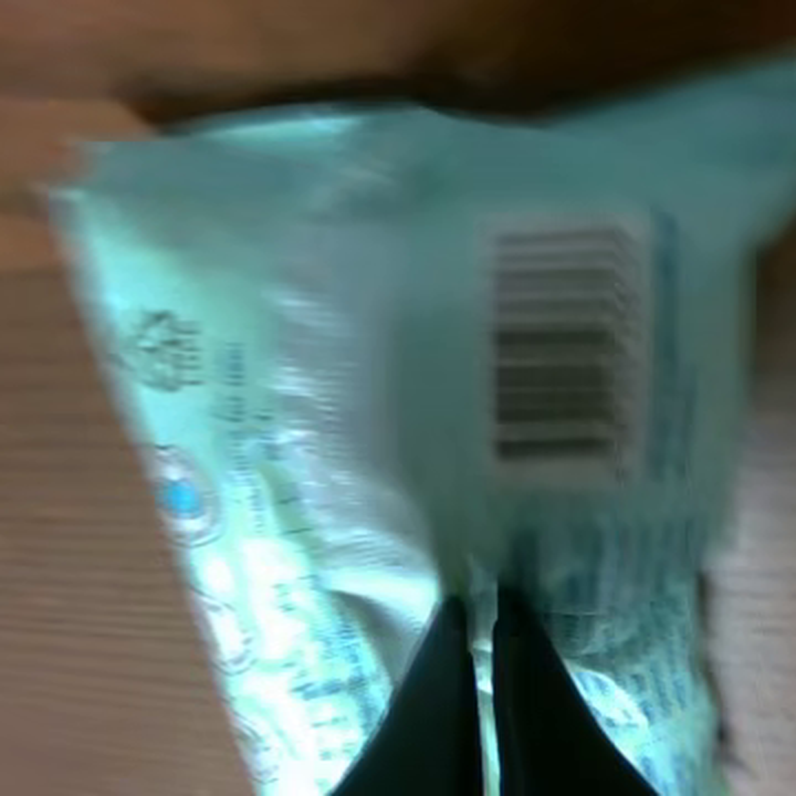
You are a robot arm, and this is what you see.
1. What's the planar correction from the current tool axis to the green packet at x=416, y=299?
Left 0.6 cm, up 4.5 cm.
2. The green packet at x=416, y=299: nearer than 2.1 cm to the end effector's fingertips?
No.
